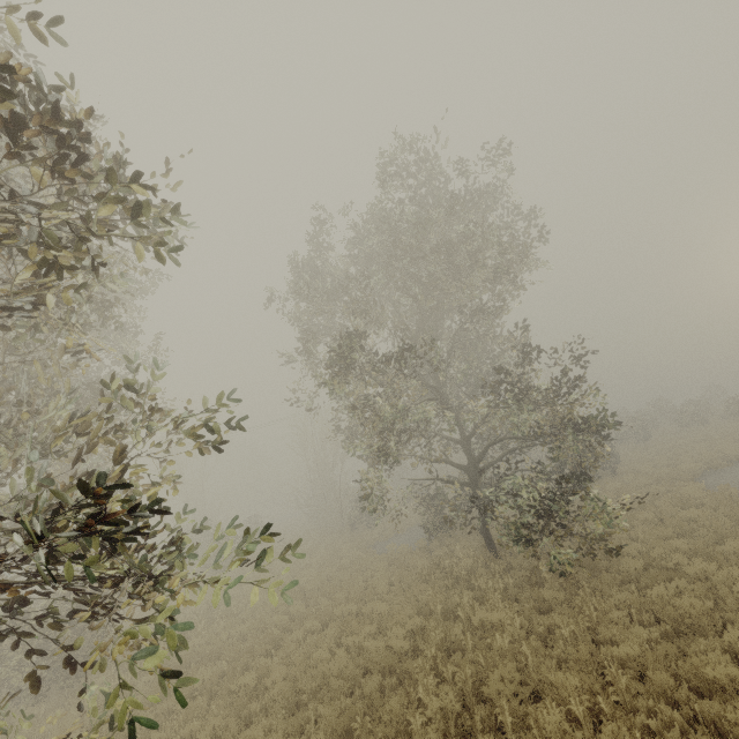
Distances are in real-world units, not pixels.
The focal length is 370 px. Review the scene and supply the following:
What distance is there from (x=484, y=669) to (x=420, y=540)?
10900 millimetres

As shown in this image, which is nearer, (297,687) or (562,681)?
(562,681)

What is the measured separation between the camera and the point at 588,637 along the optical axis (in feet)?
26.6

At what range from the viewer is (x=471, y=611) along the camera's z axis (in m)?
10.0

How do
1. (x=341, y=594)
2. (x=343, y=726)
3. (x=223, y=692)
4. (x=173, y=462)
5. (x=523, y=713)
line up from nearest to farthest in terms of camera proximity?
1. (x=173, y=462)
2. (x=523, y=713)
3. (x=343, y=726)
4. (x=223, y=692)
5. (x=341, y=594)

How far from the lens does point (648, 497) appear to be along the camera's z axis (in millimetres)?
16328

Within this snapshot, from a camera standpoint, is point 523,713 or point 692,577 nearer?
point 523,713

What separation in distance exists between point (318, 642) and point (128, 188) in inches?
487

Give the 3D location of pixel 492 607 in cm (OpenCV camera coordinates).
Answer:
(332, 643, 997)

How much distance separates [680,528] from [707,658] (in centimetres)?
703

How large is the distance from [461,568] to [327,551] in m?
12.5

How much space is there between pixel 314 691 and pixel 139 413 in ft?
28.6

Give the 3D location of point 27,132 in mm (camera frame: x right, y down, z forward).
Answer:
(-2521, -1747, 2721)

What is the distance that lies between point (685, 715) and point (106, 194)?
1020 cm

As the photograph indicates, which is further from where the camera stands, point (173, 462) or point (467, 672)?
point (467, 672)

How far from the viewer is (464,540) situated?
1619cm

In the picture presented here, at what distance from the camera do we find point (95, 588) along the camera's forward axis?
3637mm

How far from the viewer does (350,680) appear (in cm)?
894

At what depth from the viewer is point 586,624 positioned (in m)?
8.13

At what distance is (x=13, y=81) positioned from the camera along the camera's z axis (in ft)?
9.33

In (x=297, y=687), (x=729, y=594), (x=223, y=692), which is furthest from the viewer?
(x=223, y=692)

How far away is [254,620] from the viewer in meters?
14.6
